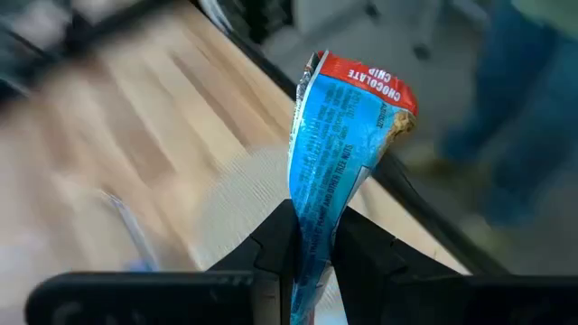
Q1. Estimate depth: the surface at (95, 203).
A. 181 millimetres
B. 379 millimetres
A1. B

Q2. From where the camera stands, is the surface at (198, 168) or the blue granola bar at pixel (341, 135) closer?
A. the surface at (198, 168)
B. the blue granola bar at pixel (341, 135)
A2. B

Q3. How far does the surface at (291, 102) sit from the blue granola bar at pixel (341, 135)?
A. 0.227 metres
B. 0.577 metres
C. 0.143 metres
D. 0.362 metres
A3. D

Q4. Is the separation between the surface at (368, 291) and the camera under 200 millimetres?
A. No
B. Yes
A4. B

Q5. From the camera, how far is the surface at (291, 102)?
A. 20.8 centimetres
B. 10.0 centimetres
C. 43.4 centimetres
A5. C

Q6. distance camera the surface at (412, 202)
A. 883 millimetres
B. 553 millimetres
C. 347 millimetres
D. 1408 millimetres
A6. C

